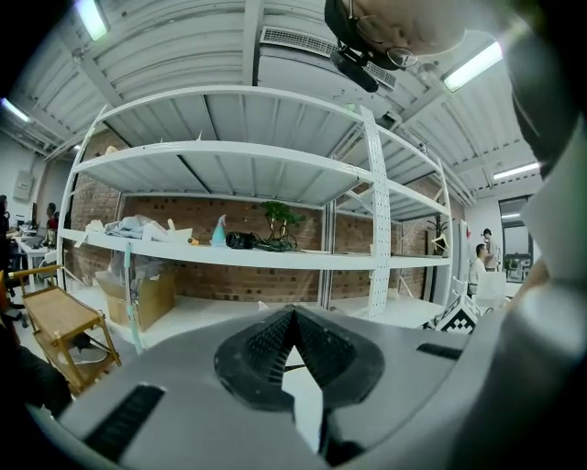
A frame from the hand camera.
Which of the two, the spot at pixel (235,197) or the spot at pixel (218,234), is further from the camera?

The spot at pixel (235,197)

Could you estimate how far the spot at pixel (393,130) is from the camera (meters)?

Roughly 1.239 meters

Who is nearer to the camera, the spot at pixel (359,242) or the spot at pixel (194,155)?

The spot at pixel (194,155)

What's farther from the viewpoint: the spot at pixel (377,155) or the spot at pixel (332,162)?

The spot at pixel (377,155)

